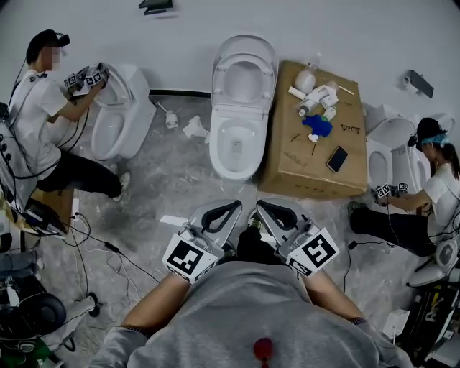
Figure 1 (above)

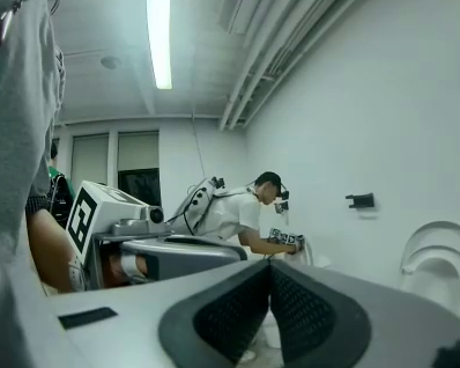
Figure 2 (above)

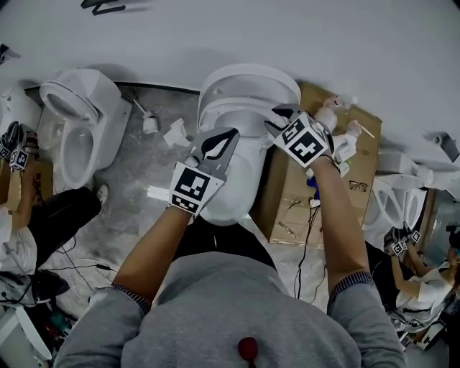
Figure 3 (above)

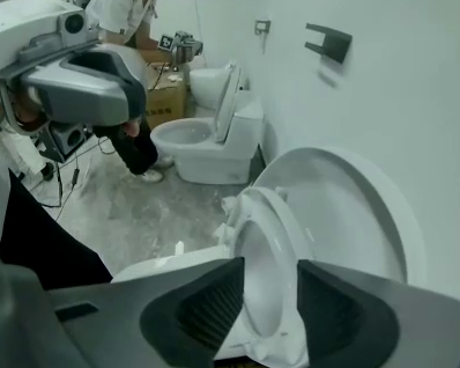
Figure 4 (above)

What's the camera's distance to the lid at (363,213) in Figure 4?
Around 16 cm.
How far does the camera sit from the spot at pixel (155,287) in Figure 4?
Around 6 cm.
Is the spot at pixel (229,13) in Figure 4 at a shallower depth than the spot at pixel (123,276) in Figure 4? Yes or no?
No.
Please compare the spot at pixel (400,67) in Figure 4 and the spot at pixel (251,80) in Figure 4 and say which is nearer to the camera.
The spot at pixel (400,67) in Figure 4.
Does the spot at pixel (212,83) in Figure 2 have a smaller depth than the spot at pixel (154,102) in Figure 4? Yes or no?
No.
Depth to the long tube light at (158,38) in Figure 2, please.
Around 119 cm.
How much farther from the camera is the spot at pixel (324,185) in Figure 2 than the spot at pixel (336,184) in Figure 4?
111 cm.
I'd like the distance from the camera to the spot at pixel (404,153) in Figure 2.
Around 63 cm.
